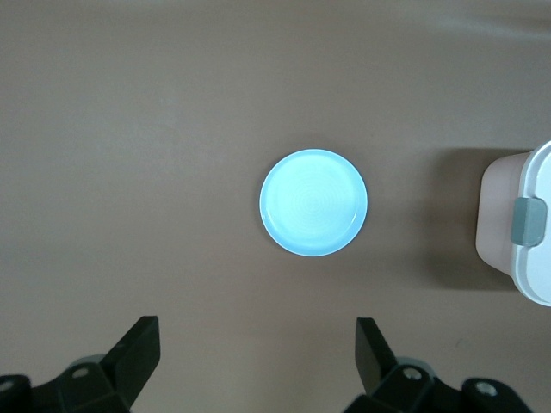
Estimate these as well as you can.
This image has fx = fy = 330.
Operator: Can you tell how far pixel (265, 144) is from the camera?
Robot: 58.4 cm
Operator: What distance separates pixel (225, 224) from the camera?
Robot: 59.9 cm
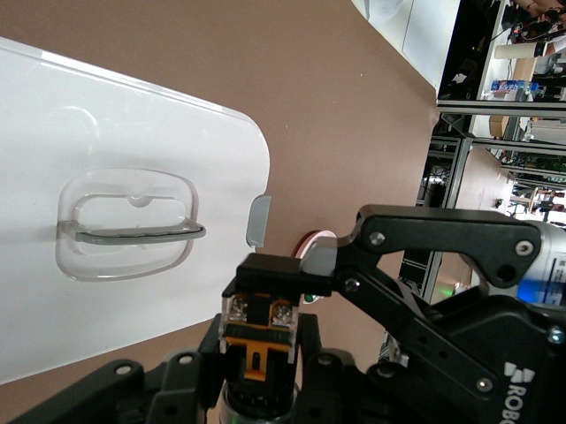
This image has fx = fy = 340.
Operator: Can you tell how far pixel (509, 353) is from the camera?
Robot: 11.6 cm
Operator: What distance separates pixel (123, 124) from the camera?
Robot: 26.8 cm
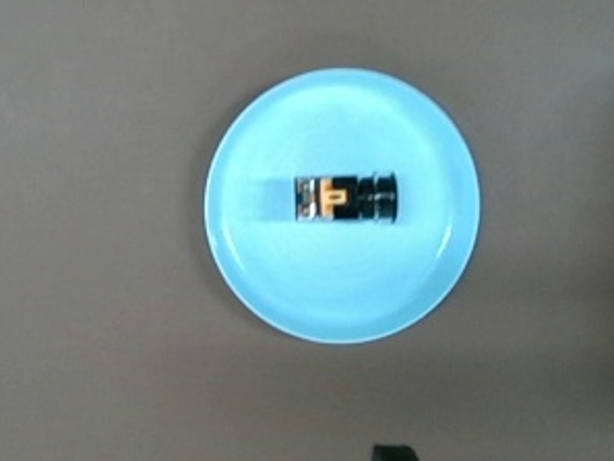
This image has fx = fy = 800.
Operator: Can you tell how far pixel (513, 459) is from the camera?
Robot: 60.6 cm
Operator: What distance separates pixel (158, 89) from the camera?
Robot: 54.6 cm
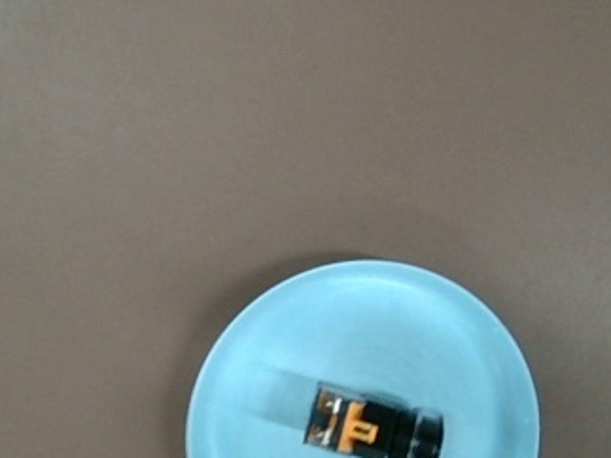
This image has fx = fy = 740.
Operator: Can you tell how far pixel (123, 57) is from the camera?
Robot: 38.2 cm
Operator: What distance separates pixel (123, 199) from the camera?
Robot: 38.5 cm
